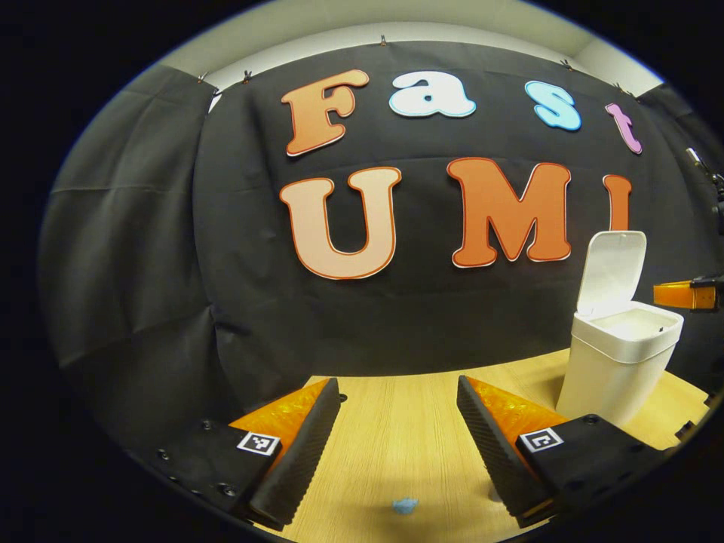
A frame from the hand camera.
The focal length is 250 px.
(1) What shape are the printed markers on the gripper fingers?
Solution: The markers are square.
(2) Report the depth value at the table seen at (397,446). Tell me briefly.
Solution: 14.4 inches or so.
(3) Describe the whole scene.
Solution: A fisheye view looks past two black and orange gripper fingers at a light wooden table. A white bin with its lid up stands on the right, and a small blue item lies near the front. Behind the table, large letters reading "Fast UMI" hang on a black curtain.
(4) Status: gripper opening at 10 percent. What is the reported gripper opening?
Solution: The reported gripper opening is 10 percent.
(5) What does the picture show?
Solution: A two-fingered gripper reaches over a wooden table with an open white bin on it, in front of a black curtain with colourful letters.
